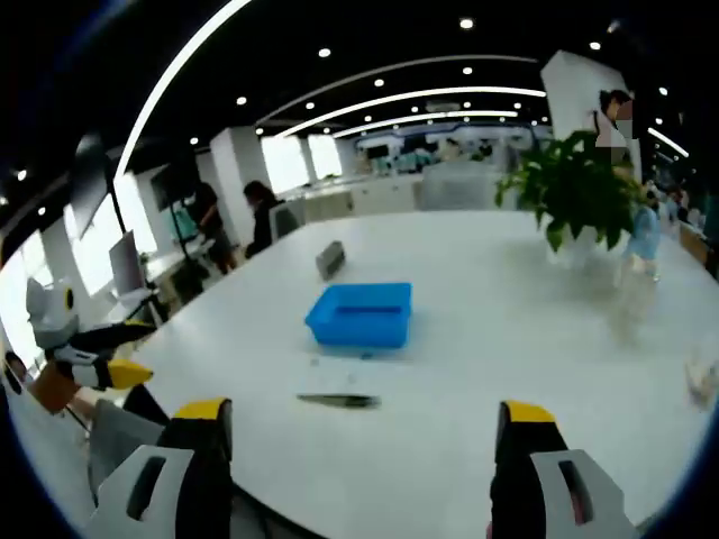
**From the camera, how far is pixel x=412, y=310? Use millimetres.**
432 millimetres

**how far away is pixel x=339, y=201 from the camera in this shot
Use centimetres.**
369.8 centimetres

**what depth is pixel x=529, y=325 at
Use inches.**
13.0 inches

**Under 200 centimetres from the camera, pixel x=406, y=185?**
no

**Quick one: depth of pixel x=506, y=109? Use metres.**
3.502 metres

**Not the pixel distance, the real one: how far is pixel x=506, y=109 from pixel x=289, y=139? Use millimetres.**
5188 millimetres

